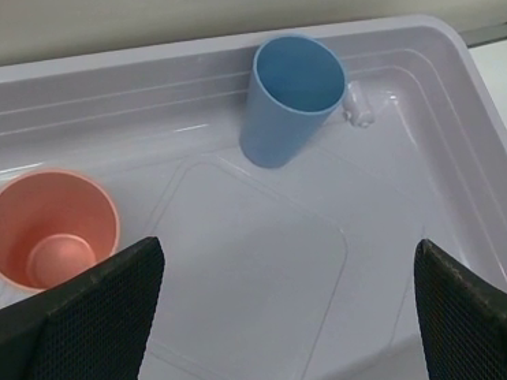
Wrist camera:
Sweeping your eyes across the image from left to right, which do you reach first, the coral-red cup at (52, 224) or the blue cup at (298, 78)? Answer in JSON. Answer: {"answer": "the coral-red cup"}
From the camera's view, which way would the coral-red cup at (52, 224) have to be slid to move it toward the gripper, right or left? Answer in JSON. Answer: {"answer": "right"}
Treating the picture as a map oriented with north at the top, which is further south: the coral-red cup at (52, 224) or the blue cup at (298, 78)? Answer in JSON. Answer: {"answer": "the coral-red cup"}
